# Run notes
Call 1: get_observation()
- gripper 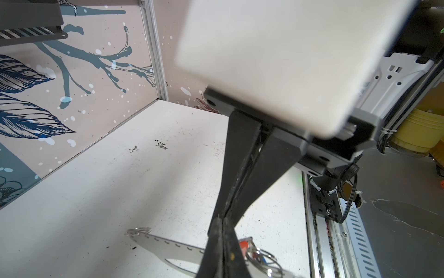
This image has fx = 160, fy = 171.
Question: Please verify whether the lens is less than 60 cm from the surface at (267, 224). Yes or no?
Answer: Yes

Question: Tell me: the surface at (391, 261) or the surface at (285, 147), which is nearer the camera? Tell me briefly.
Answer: Should be the surface at (285, 147).

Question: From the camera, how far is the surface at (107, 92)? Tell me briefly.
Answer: I'd estimate 60.6 cm.

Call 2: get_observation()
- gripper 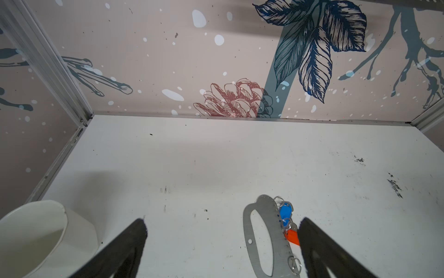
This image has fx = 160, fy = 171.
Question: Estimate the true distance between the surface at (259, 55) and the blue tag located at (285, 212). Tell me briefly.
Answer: Best guess: 36.5 cm.

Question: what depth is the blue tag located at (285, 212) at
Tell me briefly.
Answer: About 34.1 cm.

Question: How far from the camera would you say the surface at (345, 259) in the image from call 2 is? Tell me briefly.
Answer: 6.4 cm or so.

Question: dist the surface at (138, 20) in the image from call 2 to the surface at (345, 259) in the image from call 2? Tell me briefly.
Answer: They're about 45.7 cm apart.

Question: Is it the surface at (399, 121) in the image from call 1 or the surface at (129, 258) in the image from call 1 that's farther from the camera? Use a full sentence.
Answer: The surface at (399, 121) in the image from call 1 sits farther back.

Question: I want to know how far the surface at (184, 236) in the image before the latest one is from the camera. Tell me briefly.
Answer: Roughly 35.3 cm from the viewpoint.

